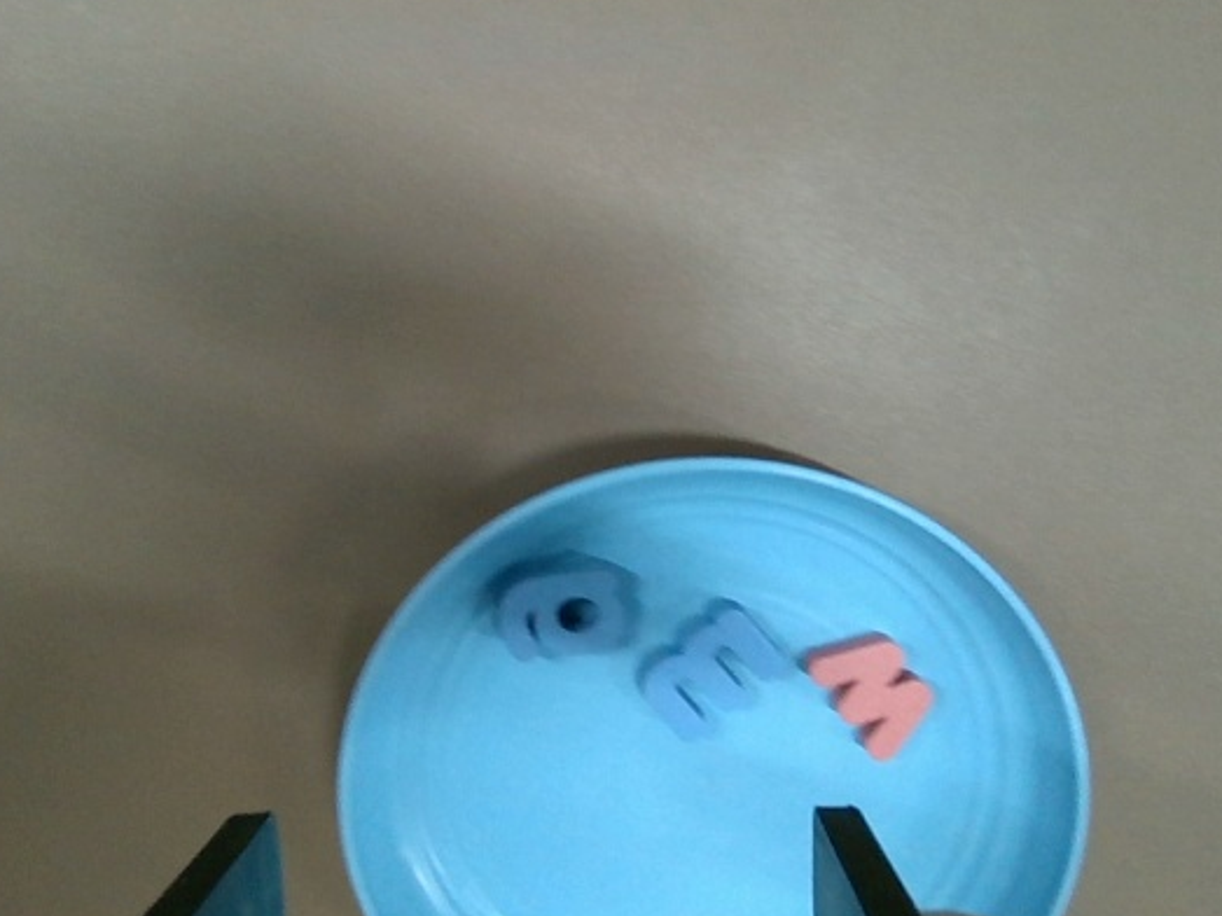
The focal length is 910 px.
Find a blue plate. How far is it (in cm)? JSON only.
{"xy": [559, 907], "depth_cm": 26.7}
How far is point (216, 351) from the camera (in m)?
0.238
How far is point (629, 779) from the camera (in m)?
0.258
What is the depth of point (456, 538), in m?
0.248
